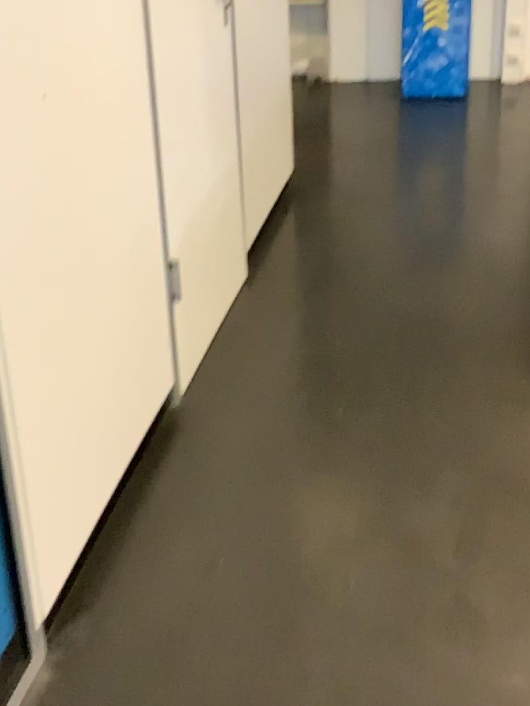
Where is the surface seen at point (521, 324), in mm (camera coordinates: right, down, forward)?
(804, -92, 3615)

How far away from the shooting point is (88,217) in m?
2.46

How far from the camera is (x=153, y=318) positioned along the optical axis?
3036 millimetres

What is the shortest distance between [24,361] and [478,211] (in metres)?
2.89

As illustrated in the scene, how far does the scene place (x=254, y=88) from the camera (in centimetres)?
414

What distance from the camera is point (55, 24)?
2218 millimetres

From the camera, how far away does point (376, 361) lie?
342cm

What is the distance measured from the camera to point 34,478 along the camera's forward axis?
7.14 ft

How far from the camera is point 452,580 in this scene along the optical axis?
2.46 m

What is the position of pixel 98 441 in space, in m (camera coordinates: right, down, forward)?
(-0.38, 0.20, 2.64)

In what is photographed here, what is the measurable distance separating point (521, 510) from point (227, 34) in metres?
1.93

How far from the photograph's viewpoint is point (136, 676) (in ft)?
7.28

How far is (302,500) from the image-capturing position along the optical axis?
9.05 ft

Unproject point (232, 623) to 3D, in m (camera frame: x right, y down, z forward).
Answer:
(-0.07, 0.55, 2.35)
